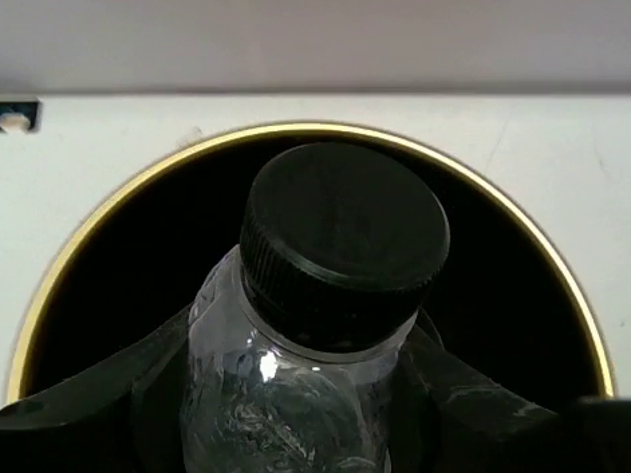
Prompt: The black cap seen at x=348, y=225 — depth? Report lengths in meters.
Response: 0.082 meters or so.

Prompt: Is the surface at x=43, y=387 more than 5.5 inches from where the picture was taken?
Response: yep

